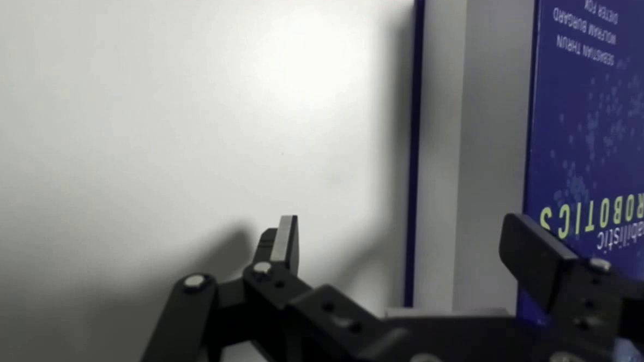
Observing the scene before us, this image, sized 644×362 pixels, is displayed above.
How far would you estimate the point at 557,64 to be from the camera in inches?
6.73

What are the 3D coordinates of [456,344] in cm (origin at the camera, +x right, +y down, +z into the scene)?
(3.0, 3.6, 8.2)

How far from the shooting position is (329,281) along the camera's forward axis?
7.69 inches

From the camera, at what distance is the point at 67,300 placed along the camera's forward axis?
15.0cm

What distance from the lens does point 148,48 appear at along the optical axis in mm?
155

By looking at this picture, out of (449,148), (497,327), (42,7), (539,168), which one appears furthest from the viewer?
(449,148)

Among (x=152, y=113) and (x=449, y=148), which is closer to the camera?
(x=152, y=113)

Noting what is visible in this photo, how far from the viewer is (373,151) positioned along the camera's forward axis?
200 millimetres

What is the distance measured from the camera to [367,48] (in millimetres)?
193

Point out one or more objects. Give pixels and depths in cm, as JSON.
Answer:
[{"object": "raised cover", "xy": [604, 151], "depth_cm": 20.0}, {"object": "pages", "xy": [440, 151], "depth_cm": 19.7}]

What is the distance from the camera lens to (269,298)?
10.0cm

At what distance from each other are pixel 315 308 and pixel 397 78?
148 mm

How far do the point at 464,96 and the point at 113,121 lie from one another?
0.159m

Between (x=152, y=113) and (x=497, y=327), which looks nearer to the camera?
(x=497, y=327)

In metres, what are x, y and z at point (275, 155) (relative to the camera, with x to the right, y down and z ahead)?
(-0.022, -0.012, 0.179)

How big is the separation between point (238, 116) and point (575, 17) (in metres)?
0.167

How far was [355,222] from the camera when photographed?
0.653 ft

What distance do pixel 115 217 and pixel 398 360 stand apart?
132mm
